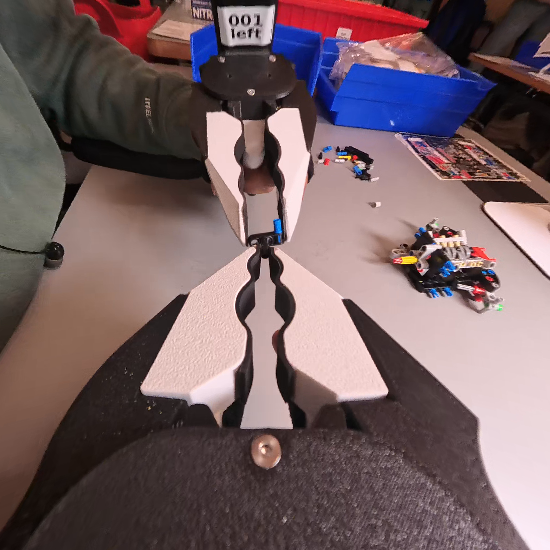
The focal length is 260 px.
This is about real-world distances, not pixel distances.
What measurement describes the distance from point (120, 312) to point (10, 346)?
6.9cm

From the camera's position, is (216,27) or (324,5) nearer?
(216,27)

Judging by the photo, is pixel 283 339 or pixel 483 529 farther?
pixel 283 339

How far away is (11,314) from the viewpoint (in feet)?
0.56

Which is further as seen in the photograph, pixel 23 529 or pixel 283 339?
pixel 283 339

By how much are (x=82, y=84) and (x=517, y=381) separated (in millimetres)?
517

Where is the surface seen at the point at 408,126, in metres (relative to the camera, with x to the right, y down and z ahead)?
(0.269, -0.301, 0.527)

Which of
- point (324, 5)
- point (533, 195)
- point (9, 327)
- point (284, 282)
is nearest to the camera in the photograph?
point (284, 282)

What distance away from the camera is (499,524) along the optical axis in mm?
46

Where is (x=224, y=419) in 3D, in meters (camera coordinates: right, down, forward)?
(-0.033, 0.094, 0.166)

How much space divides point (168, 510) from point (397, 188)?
1.436 feet

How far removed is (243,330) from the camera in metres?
0.08

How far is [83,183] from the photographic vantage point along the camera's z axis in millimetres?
288

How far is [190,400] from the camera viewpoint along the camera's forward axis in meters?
0.06

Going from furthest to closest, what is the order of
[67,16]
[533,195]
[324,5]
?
[324,5] → [533,195] → [67,16]

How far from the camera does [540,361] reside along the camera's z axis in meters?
0.23

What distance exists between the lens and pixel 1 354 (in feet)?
0.55

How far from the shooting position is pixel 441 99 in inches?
19.10

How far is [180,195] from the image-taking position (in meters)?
0.30

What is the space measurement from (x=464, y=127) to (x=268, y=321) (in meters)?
0.72

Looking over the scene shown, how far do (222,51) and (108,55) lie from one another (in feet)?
0.59

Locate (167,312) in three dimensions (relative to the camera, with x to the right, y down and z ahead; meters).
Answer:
(-0.037, 0.013, 0.087)

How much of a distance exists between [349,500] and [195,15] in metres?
1.18
